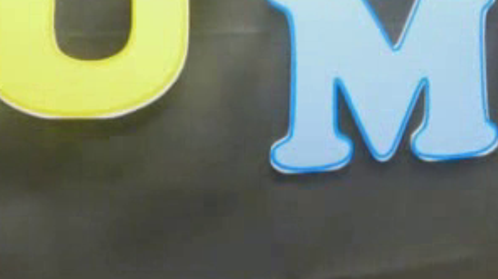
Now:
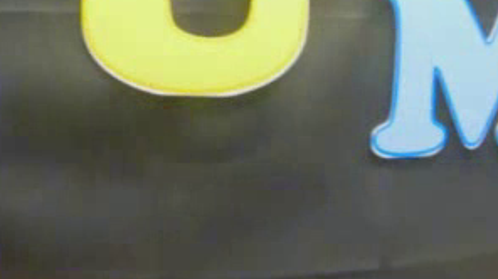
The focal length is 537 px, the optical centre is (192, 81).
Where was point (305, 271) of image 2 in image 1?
out of view
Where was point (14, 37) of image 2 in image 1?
out of view
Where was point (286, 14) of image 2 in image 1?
[167, 33]
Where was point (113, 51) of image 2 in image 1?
[3, 78]
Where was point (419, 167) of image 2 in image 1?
[326, 181]
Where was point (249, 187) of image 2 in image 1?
[144, 205]
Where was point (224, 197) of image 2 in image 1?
[120, 216]
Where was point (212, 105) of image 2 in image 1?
[103, 126]
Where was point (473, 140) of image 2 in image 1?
[384, 151]
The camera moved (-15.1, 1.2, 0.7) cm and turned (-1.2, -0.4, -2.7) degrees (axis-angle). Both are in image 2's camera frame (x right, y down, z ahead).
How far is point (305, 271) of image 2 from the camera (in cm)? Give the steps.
In image 1: out of view, so can't triangulate
Estimated depth ≈ 72.4 cm
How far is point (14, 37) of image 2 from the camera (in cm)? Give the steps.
In image 1: out of view, so can't triangulate
Estimated depth ≈ 71.9 cm
